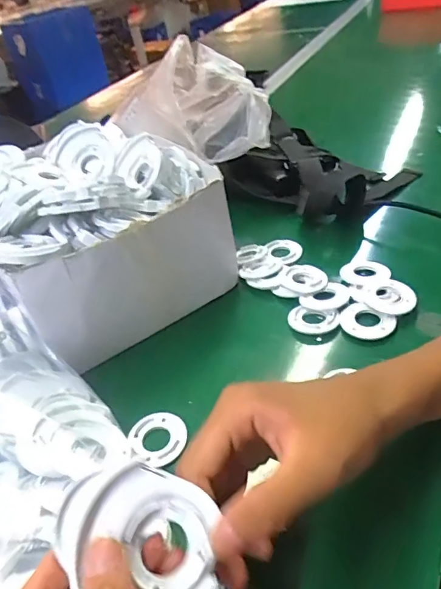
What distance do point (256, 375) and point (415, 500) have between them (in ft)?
0.48

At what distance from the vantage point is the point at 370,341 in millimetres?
369

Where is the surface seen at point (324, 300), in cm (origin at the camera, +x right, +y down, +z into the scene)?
(9.4, 0.6, 40.7)

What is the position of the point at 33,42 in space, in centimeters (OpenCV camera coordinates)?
(-99.8, -133.8, 240.0)

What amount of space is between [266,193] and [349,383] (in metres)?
0.37

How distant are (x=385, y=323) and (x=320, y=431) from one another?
0.643 ft

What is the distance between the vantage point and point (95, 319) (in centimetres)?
36.9

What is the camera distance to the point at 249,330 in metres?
0.41

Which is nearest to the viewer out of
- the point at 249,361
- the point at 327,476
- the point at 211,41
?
the point at 327,476

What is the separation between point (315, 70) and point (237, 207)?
0.85 meters

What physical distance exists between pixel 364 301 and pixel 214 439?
8.96 inches

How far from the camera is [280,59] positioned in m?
1.46

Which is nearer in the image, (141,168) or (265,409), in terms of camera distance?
(265,409)

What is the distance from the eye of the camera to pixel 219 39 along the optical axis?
1.42 metres

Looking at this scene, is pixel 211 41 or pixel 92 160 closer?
pixel 92 160

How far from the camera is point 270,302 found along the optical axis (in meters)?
0.43

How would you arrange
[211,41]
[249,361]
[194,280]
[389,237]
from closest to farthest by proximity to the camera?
[249,361]
[194,280]
[389,237]
[211,41]

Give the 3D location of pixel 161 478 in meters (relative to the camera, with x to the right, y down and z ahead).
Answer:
(-0.027, 0.083, 0.203)

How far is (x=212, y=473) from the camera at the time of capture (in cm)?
21.2

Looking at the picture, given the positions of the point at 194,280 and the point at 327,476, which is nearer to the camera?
the point at 327,476

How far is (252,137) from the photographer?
0.51 meters

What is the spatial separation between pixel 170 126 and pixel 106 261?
23.7 cm

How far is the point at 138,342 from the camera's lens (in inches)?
16.04
